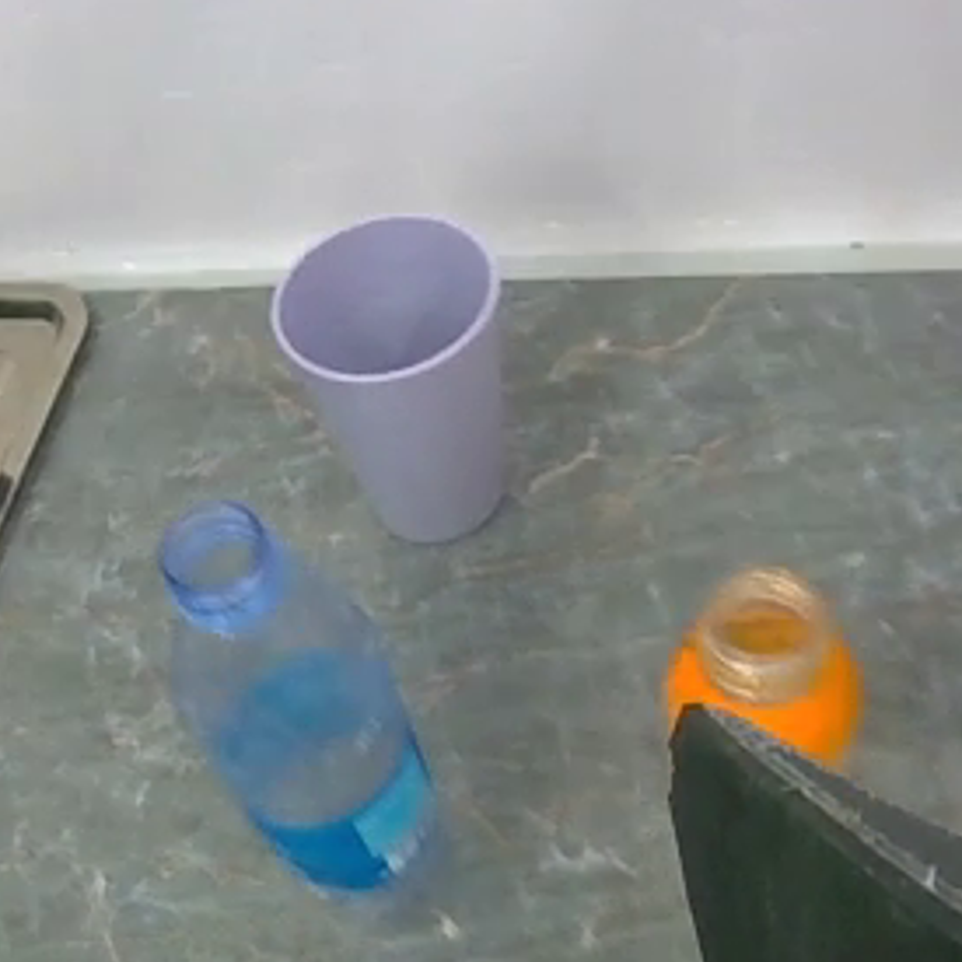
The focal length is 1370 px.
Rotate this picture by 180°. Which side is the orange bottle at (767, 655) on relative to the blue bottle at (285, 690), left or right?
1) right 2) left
2
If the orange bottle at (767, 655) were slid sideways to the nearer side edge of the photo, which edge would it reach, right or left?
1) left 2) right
2
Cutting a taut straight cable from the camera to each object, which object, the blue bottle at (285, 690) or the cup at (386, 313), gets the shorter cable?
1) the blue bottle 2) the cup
1
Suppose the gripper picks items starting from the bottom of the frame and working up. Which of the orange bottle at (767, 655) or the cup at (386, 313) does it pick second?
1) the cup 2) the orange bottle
1
